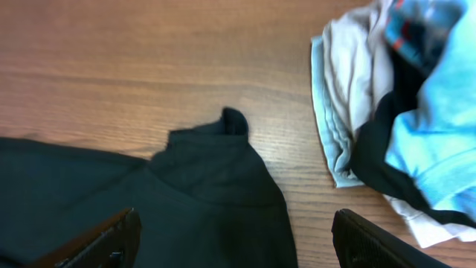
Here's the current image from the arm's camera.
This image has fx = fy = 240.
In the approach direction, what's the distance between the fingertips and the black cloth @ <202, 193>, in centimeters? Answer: 17.5 centimeters
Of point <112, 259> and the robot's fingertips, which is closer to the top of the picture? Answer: the robot's fingertips
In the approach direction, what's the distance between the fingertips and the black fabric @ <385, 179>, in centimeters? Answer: 10.2 centimeters
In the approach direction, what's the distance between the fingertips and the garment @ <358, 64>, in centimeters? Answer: 17.8 centimeters
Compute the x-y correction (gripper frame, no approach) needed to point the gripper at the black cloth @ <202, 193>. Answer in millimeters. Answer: 43 millimeters left and 126 millimeters down
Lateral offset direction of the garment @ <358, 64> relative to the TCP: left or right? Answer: right
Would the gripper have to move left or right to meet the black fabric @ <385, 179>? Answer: right
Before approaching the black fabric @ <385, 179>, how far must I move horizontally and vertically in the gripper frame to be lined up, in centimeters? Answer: 13.0 centimeters right and 5.2 centimeters down
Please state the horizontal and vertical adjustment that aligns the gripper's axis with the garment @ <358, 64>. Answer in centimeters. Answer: 12.2 centimeters right and 3.4 centimeters up
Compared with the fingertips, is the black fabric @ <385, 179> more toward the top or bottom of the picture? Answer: top
